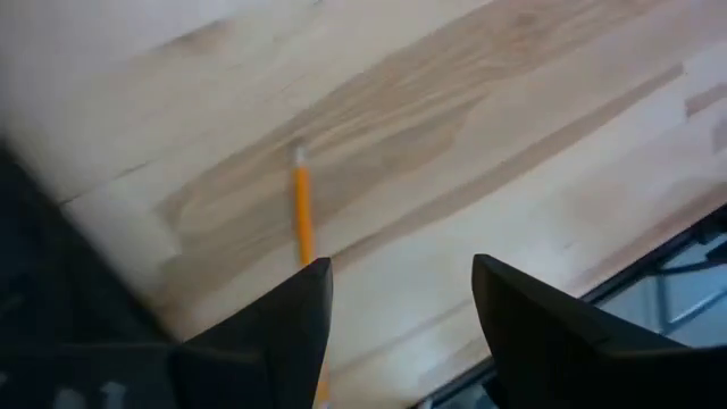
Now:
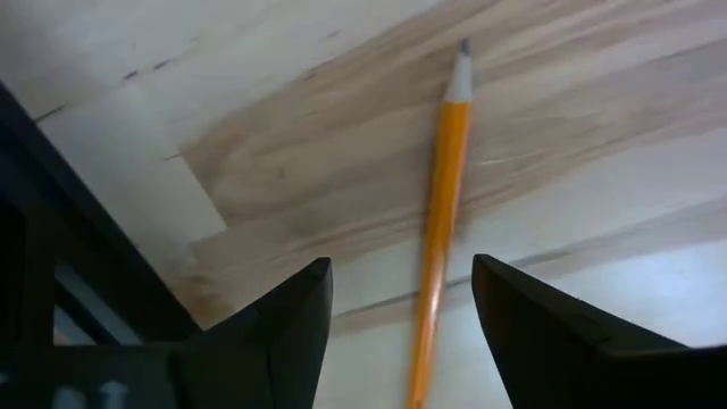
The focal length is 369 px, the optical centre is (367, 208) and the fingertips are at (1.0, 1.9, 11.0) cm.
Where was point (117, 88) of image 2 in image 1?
[112, 181]
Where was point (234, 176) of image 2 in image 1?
[187, 218]
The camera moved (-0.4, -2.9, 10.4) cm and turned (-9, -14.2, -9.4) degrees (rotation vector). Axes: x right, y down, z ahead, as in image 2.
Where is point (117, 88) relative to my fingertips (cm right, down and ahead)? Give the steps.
Same point in image 1: (112, 181)
Lens distortion: small
With the camera's turn undone = (112, 181) rotated by (9, 14.2, 9.4) degrees = (235, 98)
Disparity in x = 235 - 117 = 118 px
Pixels from centre = 235 - 367 = -132 px
Depth = (focal length · move right - pixels from centre · move ahead) / disparity = (369 · (-0.4) - (-132) · 10.4) / 118 = (-147.6 - (-1372.8)) / 118 = 1225.2 / 118 = 10.4 cm
Right of the camera = (x - centre x) · depth / focal length = (117 - 367) · 10.4 / 369 = -7.0 cm
Down from the camera = (y - centre y) · depth / focal length = (88 - 208) · 10.4 / 369 = -3.4 cm
Offset = (right, down, depth) - fingertips = (-7.0, -3.4, 10.4) - (1.0, 1.9, 11.0) = (-8.0, -5.3, -0.6) cm
If I closed now, would that point be between the fingertips? no
